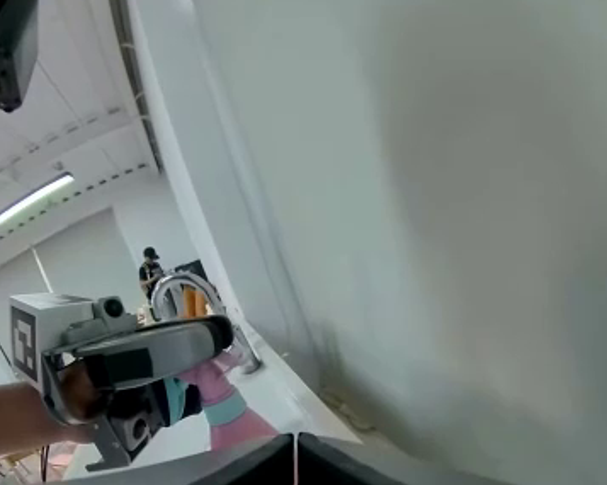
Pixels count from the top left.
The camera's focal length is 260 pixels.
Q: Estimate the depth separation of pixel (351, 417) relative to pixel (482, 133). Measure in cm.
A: 41.5 cm
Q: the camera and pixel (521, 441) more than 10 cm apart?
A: Yes
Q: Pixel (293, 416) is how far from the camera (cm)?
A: 31.2 cm
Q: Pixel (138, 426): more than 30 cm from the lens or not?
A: No
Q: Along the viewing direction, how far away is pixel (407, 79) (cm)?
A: 25.8 cm
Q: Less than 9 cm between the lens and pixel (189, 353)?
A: No
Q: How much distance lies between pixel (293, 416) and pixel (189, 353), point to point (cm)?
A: 25.7 cm
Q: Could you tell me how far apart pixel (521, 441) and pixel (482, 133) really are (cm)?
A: 37.3 cm
